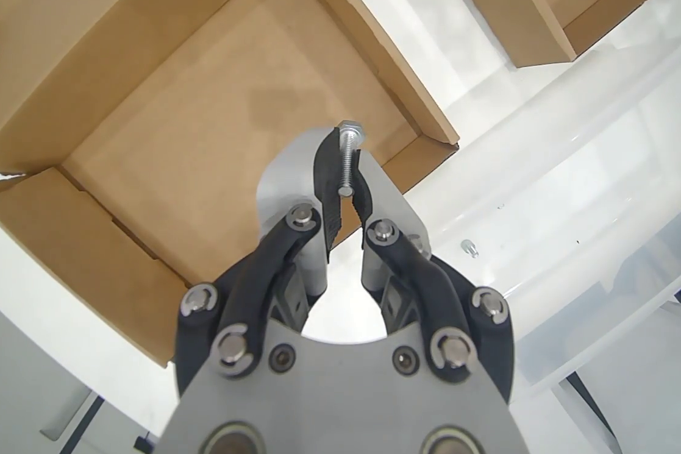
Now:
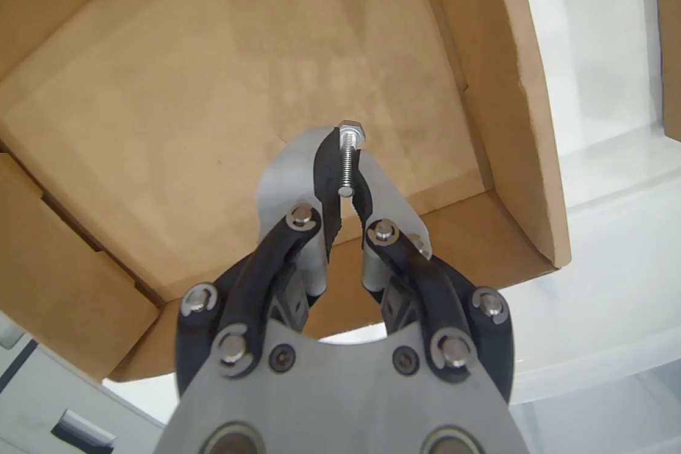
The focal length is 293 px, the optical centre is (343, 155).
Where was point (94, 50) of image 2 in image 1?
[152, 103]
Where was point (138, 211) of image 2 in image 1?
[184, 215]
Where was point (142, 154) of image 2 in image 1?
[186, 167]
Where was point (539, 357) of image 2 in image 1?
[531, 282]
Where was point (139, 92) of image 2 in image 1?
[182, 123]
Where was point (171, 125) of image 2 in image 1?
[204, 141]
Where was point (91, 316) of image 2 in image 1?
[154, 308]
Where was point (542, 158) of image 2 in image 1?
[409, 78]
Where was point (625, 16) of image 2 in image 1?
[454, 9]
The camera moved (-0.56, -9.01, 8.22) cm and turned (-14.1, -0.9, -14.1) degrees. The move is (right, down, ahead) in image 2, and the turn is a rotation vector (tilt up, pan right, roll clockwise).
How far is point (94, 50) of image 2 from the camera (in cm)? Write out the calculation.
Match in image 1: (152, 103)
Lens distortion: too large to triangulate
Estimated depth ≈ 15.6 cm
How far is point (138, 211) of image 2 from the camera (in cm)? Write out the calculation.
Match in image 1: (184, 215)
Lens distortion: too large to triangulate
Estimated depth ≈ 20.5 cm
